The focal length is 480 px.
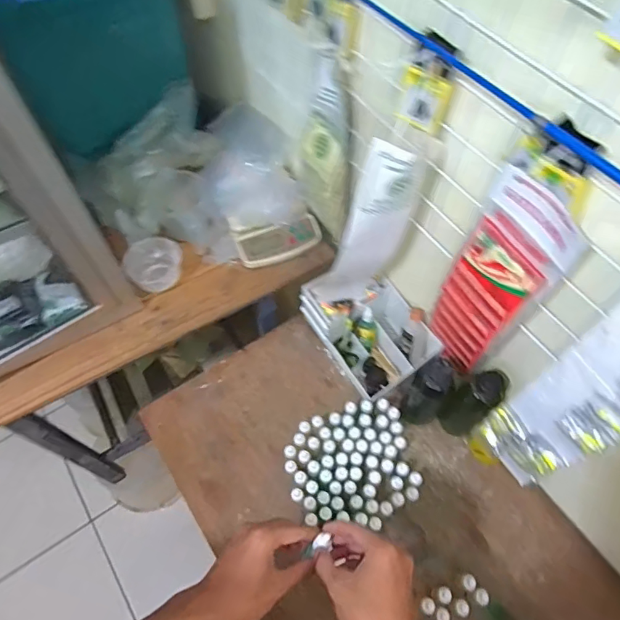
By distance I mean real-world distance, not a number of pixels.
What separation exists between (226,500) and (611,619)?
23.38 inches

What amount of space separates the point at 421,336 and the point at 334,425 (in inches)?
8.33

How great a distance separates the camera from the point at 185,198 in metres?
0.933

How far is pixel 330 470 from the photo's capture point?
2.519 feet

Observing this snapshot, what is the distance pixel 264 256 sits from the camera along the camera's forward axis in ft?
2.936

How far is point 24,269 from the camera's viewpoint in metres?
0.785

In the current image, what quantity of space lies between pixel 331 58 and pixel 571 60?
0.327m

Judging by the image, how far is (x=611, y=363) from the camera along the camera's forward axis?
18.75 inches

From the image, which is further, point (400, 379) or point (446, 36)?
point (400, 379)

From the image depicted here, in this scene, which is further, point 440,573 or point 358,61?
point 440,573

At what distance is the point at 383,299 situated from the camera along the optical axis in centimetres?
95.2

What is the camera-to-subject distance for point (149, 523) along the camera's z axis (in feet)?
4.679

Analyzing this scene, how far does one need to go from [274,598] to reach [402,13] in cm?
63.9

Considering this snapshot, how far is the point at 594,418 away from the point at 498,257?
20.4cm

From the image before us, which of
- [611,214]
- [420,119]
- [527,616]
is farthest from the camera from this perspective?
[527,616]

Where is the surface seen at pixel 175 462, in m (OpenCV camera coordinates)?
(-0.226, 0.256, 0.809)

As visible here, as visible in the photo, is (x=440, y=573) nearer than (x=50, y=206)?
No

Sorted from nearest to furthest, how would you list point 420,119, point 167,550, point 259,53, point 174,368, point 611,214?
point 611,214
point 420,119
point 259,53
point 174,368
point 167,550

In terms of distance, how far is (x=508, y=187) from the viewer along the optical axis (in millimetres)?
504

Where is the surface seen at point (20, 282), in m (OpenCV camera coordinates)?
(-0.476, -0.045, 0.792)

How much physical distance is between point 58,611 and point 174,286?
1.091m

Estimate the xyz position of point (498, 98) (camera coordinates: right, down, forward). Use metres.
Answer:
(0.177, -0.197, 0.450)

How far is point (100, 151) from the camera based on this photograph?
0.943 m
